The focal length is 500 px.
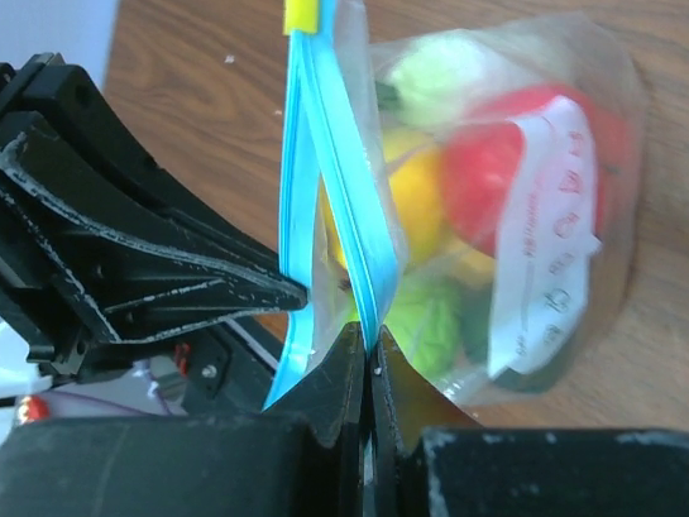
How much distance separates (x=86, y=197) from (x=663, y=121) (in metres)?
0.30

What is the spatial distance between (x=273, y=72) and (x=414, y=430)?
0.44m

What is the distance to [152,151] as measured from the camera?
594 mm

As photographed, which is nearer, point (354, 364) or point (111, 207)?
point (354, 364)

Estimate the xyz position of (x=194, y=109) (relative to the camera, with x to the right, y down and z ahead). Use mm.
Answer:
(-158, -158, 538)

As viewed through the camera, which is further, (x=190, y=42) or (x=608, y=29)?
(x=190, y=42)

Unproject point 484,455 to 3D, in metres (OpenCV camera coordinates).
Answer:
(0.009, 0.013, 0.031)

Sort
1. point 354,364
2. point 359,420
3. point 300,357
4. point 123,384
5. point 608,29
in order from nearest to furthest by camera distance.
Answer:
1. point 359,420
2. point 354,364
3. point 300,357
4. point 608,29
5. point 123,384

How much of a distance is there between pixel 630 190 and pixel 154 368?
0.55m

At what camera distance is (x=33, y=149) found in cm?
15.0

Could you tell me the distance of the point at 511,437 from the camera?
0.104 ft

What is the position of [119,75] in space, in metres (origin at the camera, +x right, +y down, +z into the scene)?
(-0.273, -0.223, 0.622)

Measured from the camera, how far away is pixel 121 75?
61.9cm

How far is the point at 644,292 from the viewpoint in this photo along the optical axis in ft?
0.95

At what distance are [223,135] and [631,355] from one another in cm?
41.4

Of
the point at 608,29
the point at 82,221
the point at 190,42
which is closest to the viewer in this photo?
the point at 82,221

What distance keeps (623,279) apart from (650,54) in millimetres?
132

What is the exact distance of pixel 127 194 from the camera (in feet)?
0.61

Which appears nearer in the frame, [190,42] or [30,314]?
[30,314]

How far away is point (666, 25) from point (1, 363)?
54.1 cm

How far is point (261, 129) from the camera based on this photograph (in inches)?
18.84

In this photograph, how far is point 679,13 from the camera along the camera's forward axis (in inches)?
10.53

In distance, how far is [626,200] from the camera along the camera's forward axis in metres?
0.28
